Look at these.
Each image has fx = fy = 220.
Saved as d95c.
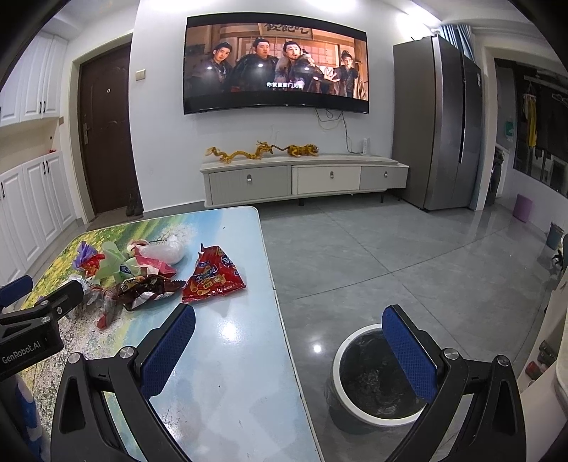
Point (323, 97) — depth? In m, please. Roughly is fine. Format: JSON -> {"answer_m": 1.5}
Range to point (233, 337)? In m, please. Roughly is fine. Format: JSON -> {"answer_m": 0.2}
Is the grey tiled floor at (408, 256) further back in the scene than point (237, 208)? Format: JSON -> {"answer": true}
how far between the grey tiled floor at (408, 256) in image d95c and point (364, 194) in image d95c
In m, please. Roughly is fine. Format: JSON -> {"answer_m": 1.1}
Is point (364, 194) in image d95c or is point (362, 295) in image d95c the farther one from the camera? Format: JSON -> {"answer": "point (364, 194) in image d95c"}
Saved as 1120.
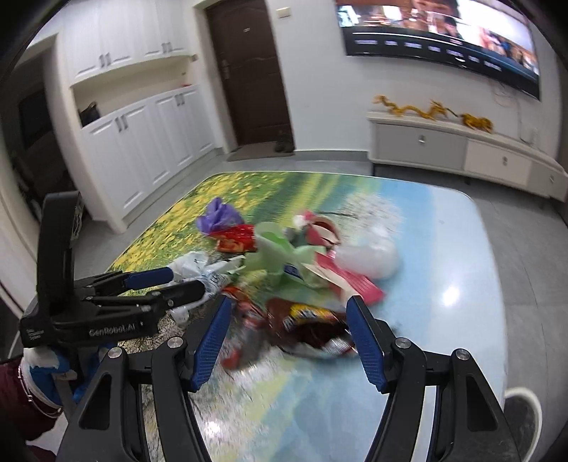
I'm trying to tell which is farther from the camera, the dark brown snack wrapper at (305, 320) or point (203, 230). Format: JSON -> {"answer": "point (203, 230)"}
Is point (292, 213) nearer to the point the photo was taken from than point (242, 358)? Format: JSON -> {"answer": false}
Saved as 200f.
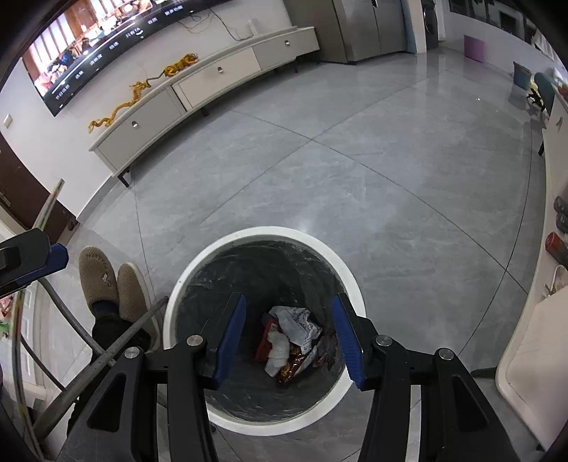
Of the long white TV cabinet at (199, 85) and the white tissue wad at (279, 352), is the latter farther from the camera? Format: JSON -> {"answer": false}
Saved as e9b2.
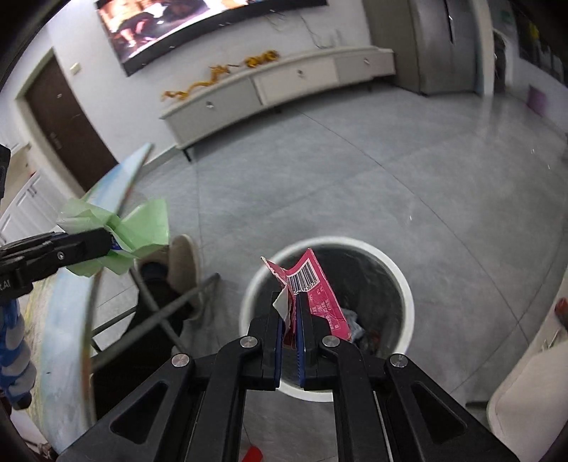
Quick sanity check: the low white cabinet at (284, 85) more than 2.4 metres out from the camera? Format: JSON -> {"answer": false}
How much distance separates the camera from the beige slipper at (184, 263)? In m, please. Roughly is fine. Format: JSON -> {"answer_m": 0.6}
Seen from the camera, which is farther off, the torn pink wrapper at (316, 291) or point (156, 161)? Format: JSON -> {"answer": "point (156, 161)"}
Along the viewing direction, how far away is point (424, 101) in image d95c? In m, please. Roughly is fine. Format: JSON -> {"answer_m": 1.4}
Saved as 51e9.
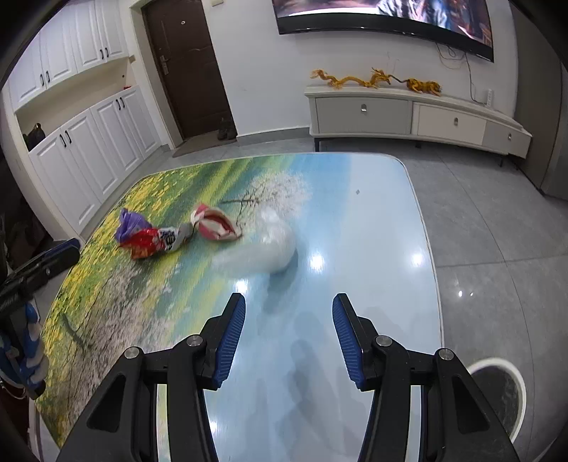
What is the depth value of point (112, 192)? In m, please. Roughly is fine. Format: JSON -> {"answer_m": 1.5}
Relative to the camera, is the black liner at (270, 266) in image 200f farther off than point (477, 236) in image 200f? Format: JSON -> {"answer": false}
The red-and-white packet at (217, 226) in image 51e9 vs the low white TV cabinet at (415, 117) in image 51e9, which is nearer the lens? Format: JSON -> {"answer": "red-and-white packet"}
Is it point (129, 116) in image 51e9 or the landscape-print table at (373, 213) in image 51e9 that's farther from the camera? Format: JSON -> {"answer": "point (129, 116) in image 51e9"}
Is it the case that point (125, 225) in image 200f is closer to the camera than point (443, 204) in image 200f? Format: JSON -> {"answer": false}
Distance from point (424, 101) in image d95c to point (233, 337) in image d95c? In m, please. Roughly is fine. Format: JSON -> {"answer_m": 2.2}
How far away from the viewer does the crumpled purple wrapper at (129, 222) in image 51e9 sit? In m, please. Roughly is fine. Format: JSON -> {"answer_m": 0.2}
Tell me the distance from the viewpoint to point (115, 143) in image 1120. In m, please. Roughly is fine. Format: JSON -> {"answer_m": 1.2}
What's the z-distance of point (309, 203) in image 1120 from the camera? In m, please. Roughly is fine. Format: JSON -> {"answer_m": 0.3}
